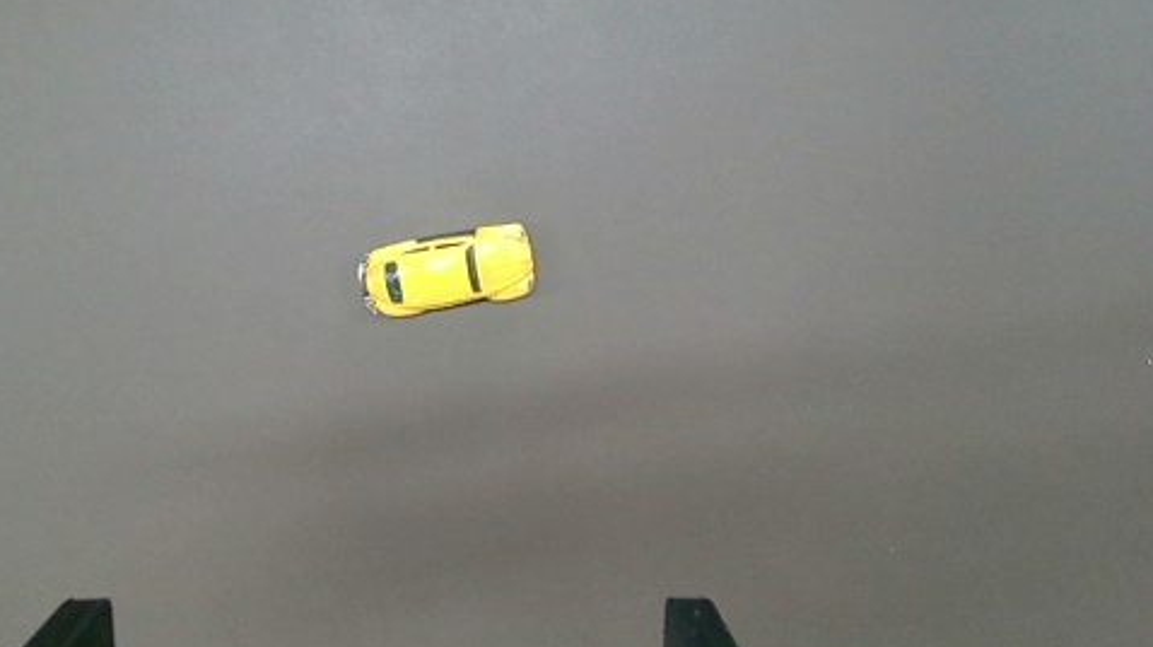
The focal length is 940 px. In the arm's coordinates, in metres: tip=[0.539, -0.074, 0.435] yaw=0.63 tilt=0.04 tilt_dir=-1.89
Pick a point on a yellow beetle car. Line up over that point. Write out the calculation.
Yellow beetle car: at (483, 264)
Spot straight below the gripper: (460, 285)
Gap right in the image ~ 0.015 m
Gap up in the image ~ 0.012 m
Image right, in the arm's axes = (cos(yaw), sin(yaw)) = (cos(0.63), sin(0.63)) = (0.808, 0.589)
Image up, in the arm's axes = (-sin(yaw), cos(yaw)) = (-0.589, 0.808)
Move = gap right * image right + gap up * image up = 0.015 * (0.808, 0.589) + 0.012 * (-0.589, 0.808) = (0.005, 0.019) m
New position = tip + move = (0.539, -0.074) + (0.005, 0.019) = (0.544, -0.055) m
Length of the move = sqrt(0.005**2 + 0.019**2) = 0.01965 m
Lined up before moving (within 0.02 m)? 0.01965 < 0.02, so yes
